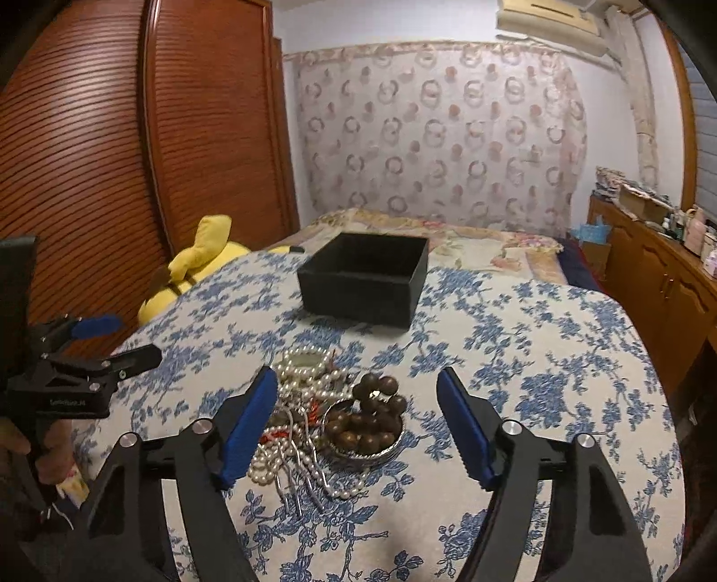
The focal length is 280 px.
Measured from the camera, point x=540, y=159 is 149.4 centimeters away.
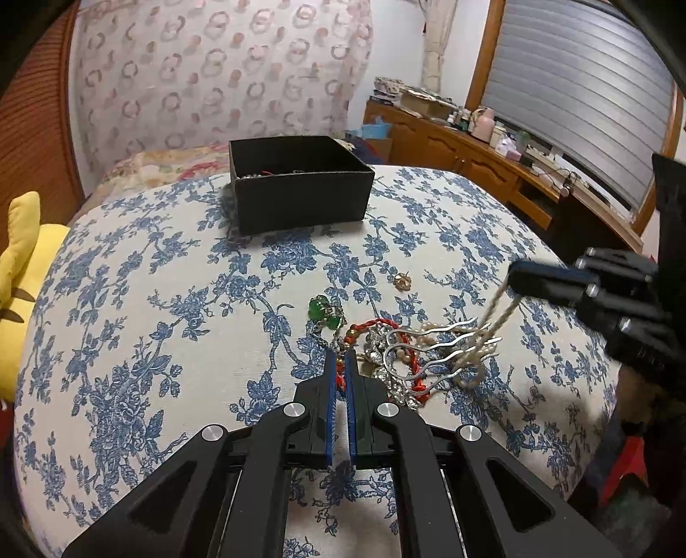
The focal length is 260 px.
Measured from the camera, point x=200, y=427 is 11.5 centimeters away.
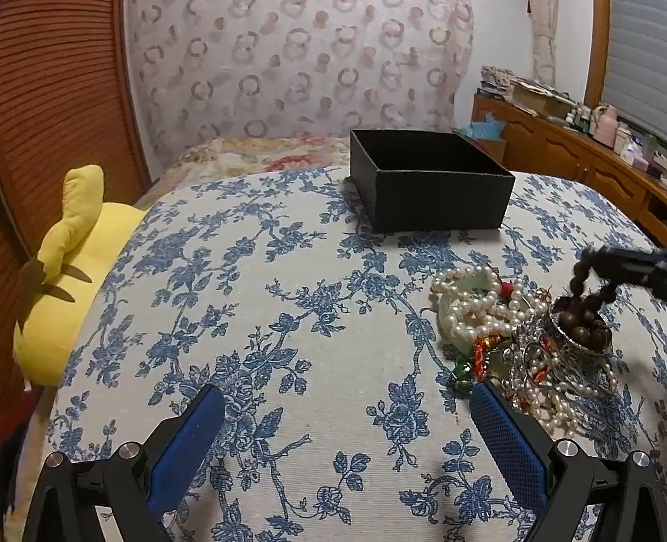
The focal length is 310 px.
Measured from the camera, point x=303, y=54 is 163.4 centimeters away.
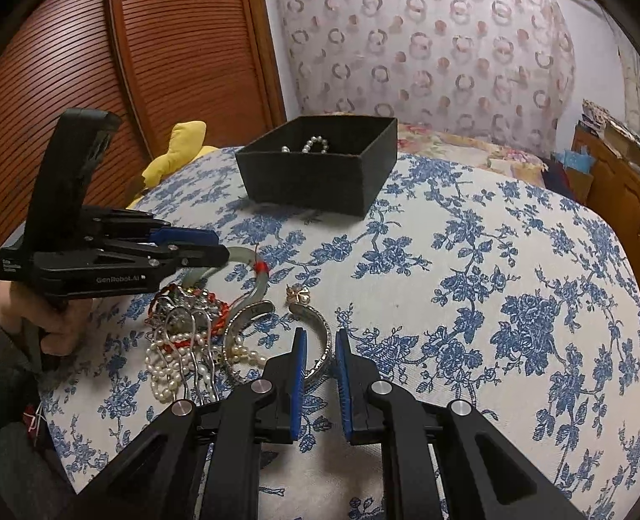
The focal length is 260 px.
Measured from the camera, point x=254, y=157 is 21.9 centimeters away.
